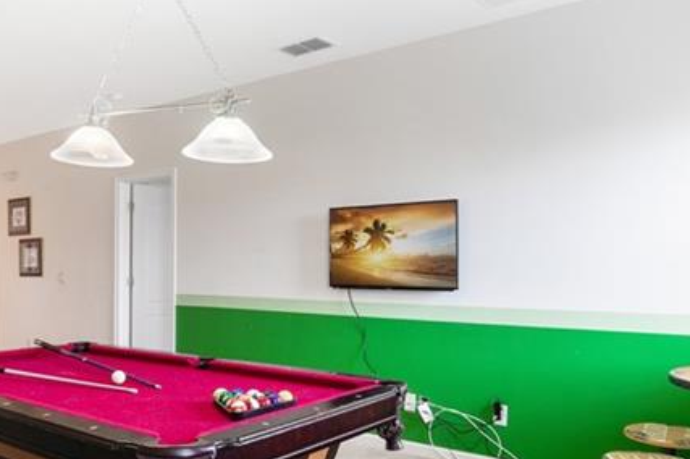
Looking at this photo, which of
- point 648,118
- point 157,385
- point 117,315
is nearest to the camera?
point 157,385

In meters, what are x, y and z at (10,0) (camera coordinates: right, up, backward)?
(-1.87, 1.26, -3.50)

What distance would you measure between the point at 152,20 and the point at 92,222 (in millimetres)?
2901

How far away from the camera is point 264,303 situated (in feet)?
16.5

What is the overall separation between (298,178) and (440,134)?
3.78 ft

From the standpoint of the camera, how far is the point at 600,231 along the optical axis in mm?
3718

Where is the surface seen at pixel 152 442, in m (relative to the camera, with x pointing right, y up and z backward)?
(-0.52, -0.57, -1.67)

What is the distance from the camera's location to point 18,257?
6.95m

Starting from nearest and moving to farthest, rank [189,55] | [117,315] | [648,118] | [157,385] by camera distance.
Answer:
[157,385] < [648,118] < [189,55] < [117,315]

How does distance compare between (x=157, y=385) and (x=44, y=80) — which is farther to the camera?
(x=44, y=80)

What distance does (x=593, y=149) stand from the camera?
375 cm

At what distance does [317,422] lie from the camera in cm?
208

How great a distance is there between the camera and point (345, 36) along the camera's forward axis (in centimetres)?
428

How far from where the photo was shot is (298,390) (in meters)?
2.55

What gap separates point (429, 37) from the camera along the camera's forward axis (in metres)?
4.34

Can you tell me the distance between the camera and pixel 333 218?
463cm

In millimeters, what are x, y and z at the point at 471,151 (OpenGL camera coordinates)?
(740, 470, -4151)

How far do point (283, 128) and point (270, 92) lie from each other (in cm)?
32

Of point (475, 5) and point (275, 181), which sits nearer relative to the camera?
point (475, 5)

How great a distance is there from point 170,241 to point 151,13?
8.65 ft

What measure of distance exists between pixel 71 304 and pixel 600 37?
5.18 meters

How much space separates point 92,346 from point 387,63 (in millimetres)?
2644
